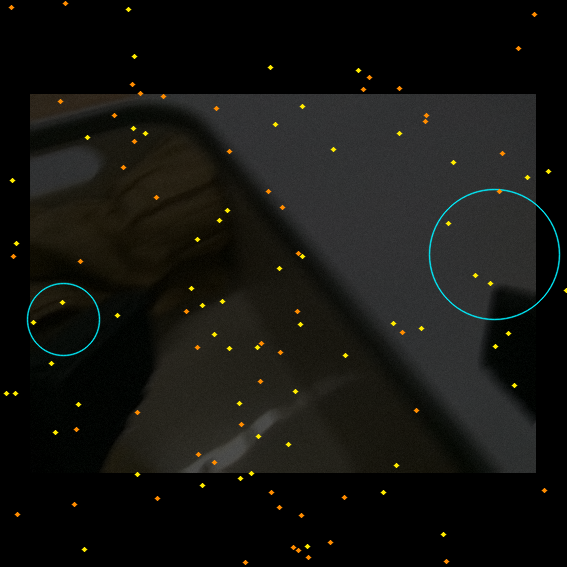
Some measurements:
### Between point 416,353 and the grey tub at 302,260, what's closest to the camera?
the grey tub at 302,260

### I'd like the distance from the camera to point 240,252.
around 0.208 m

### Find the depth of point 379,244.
around 0.269 m

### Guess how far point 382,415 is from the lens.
around 0.139 m

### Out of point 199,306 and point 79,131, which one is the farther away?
point 199,306

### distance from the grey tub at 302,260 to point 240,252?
around 0.067 m

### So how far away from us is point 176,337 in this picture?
around 0.217 m

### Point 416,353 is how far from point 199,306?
around 0.137 m

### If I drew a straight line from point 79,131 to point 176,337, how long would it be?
around 0.124 m

